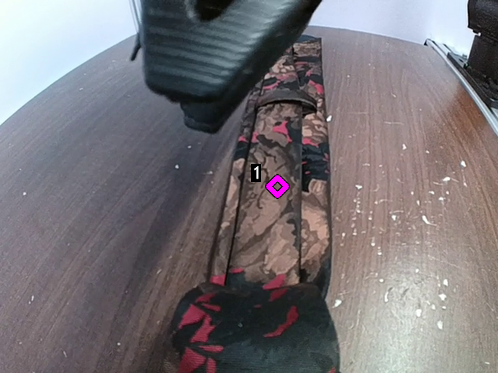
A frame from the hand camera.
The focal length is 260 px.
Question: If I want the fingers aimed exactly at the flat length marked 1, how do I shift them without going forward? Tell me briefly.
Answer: Move 1.0 cm right and 3.3 cm up to align with the flat length marked 1.

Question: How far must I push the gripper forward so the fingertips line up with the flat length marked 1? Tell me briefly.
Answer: Still 6.4 cm.

